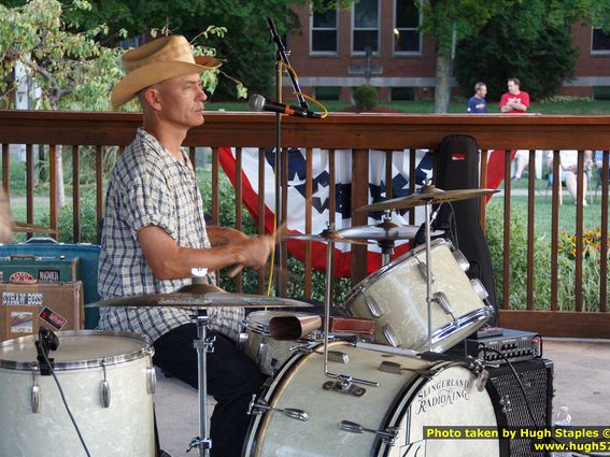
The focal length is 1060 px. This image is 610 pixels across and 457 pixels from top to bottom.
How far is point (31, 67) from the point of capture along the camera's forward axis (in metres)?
9.87

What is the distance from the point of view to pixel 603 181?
6.09 m

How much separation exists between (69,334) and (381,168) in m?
3.13

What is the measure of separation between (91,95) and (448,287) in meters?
5.99

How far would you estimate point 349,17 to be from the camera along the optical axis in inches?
1454

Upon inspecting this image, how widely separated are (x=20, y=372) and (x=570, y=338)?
13.0ft

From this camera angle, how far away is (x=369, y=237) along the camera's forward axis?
14.6 feet

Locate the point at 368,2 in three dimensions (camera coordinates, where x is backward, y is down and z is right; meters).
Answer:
(-37.37, -8.00, 2.25)

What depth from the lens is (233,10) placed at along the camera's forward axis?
25618 millimetres

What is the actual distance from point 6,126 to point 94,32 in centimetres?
380

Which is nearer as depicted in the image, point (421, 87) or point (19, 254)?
point (19, 254)

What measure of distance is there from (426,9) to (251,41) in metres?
5.99

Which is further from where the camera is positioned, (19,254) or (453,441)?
(19,254)

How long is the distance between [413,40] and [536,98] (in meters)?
4.84

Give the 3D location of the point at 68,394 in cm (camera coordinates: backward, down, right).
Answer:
(-309, 48, -69)

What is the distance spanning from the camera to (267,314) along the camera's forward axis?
152 inches

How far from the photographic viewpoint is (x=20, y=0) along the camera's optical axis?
19.8 metres

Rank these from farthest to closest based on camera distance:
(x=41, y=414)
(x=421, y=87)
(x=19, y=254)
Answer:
(x=421, y=87) → (x=19, y=254) → (x=41, y=414)

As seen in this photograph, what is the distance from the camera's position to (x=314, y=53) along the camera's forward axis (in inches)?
1460

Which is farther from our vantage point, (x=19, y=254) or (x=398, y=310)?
(x=19, y=254)

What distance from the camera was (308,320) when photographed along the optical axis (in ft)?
10.9

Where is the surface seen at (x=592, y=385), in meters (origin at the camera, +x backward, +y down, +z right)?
(-5.27, 0.78, 1.43)

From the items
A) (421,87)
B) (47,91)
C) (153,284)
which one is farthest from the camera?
(421,87)
